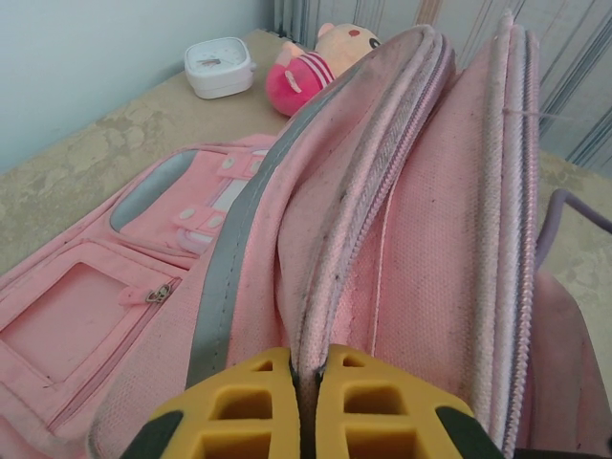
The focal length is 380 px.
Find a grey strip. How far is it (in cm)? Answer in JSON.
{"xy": [213, 327], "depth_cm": 10.5}
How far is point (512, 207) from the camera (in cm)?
8.0
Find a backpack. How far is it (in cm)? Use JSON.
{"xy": [379, 236], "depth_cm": 9.3}
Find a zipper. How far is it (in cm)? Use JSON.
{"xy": [81, 397], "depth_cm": 26.8}
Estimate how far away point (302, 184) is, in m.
0.12
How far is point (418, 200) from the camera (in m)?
0.09
